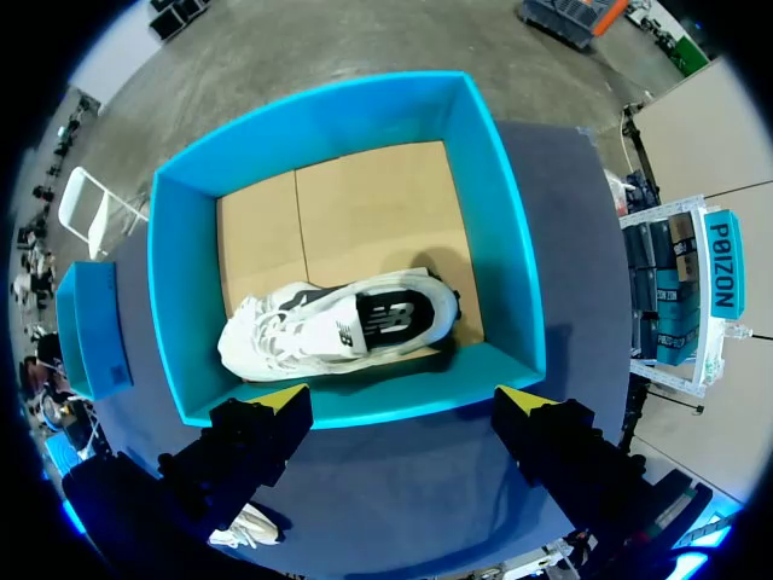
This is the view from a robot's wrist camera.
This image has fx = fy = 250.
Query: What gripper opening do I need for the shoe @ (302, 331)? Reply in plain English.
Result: 80 mm
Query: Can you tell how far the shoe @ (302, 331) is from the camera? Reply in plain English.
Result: About 229 mm from the camera.
